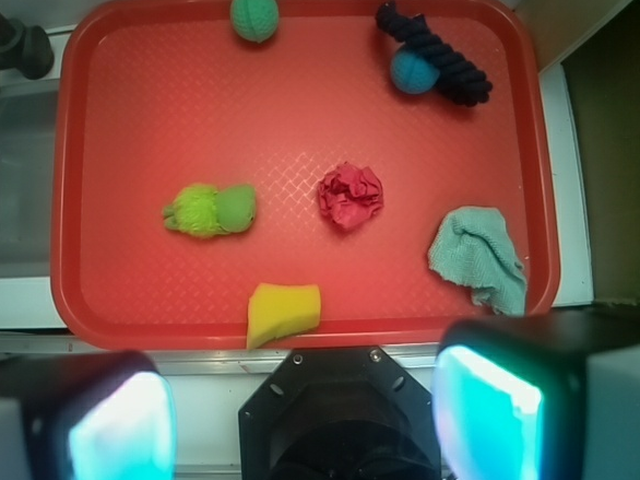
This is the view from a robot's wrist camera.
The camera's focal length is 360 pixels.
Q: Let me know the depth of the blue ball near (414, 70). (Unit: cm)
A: 28.8
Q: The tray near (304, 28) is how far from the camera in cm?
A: 31.7
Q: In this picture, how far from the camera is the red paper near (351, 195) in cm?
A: 26.3
